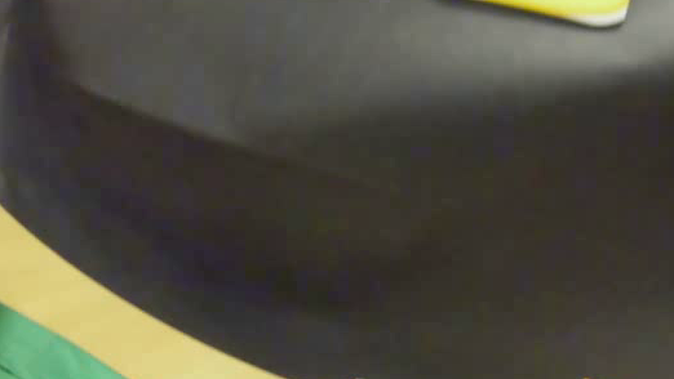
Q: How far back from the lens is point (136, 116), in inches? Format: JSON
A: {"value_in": 14.6}
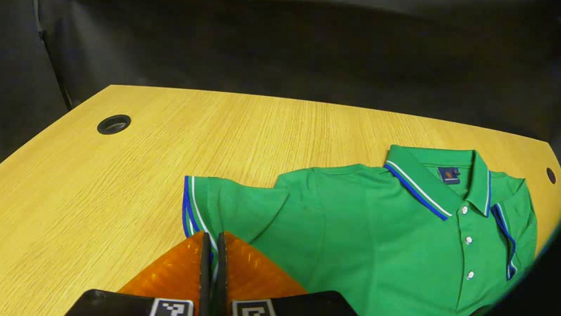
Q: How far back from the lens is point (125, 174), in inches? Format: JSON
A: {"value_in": 7.7}
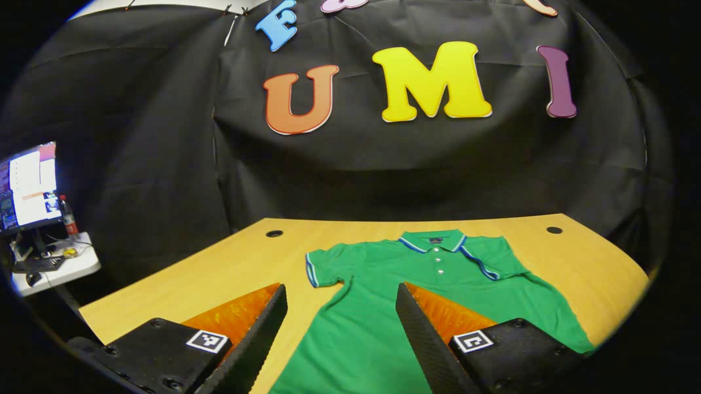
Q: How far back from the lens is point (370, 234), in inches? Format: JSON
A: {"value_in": 22.1}
